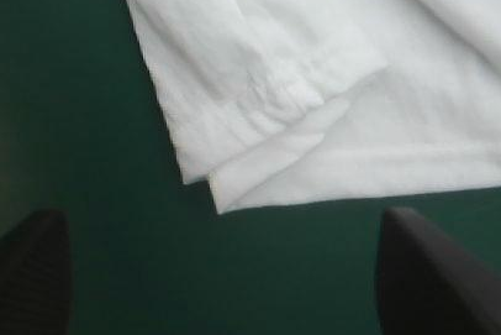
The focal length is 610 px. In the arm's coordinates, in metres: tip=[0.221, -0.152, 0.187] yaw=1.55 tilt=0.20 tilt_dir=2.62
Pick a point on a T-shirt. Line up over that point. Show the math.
T-shirt: at (376, 10)
Going straight down, the gripper lands at: (198, 129)
Offset right in the picture ≈ 0.066 m
Offset up in the picture ≈ 0.039 m
Picture right, in the arm's axes = (cos(yaw), sin(yaw)) = (cos(1.55), sin(1.55)) = (0.021, 1.000)
Picture up, in the arm's axes = (-sin(yaw), cos(yaw)) = (-1.000, 0.021)
Move = offset right × picture right + offset up × picture up = 0.066 × (0.021, 1.000) + 0.039 × (-1.000, 0.021) = (-0.038, 0.067) m
New position = tip + move = (0.221, -0.152) + (-0.038, 0.067) = (0.183, -0.085) m
Distance to move = √((-0.038)² + 0.067²) = 0.077 m
Already lined up (within 0.02 m)? 0.077 ≥ 0.02, so no
